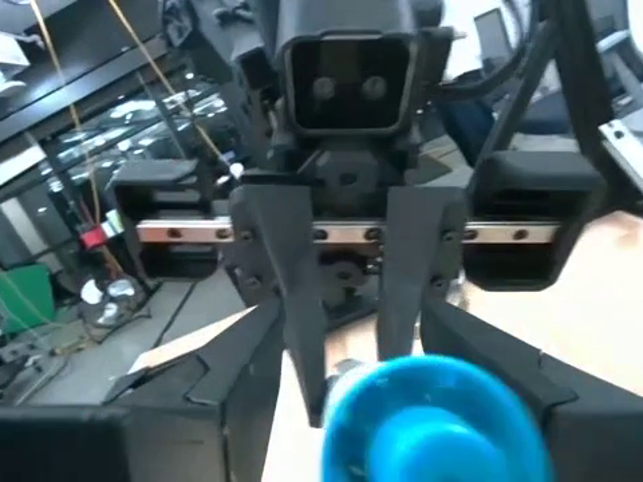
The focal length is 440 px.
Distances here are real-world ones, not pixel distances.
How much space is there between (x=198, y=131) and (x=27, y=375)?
2.77 metres

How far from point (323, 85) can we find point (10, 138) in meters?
5.15

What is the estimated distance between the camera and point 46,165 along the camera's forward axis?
4.29m

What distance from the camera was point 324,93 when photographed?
0.521 ft

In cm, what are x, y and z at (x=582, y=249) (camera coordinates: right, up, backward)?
(29.2, -1.0, -48.6)

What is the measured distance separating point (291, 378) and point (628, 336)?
13.33 inches

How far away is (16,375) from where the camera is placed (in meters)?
3.66

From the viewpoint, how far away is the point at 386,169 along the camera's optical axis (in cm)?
17.2

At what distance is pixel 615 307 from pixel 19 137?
5.13 metres

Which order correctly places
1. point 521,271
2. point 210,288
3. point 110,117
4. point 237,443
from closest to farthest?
point 237,443, point 521,271, point 210,288, point 110,117

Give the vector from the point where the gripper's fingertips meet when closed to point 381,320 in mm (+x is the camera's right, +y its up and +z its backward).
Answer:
(10, -5, -26)

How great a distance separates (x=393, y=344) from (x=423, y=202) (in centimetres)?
5.1

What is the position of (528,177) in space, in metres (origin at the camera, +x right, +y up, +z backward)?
(0.074, 0.023, -0.155)

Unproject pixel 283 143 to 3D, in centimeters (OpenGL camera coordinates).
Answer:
(-1.5, 3.8, -17.1)

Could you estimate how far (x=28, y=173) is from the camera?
4271 mm

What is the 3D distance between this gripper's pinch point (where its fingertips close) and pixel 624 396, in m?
0.06

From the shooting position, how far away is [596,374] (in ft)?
1.08

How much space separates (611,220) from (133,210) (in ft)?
1.77

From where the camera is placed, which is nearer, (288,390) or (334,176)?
(334,176)

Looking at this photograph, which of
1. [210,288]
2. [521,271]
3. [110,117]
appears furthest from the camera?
[110,117]

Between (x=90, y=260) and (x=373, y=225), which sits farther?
(x=90, y=260)

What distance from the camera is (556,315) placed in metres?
0.41

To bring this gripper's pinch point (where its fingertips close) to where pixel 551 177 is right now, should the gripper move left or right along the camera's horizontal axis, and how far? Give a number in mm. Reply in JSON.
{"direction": "right", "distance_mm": 73}

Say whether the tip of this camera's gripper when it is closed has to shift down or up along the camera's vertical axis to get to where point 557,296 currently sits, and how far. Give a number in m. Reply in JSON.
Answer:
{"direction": "down", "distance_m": 0.035}

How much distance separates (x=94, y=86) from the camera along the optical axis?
420.7 centimetres

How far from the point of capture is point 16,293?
4218mm

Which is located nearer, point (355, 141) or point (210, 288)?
point (355, 141)
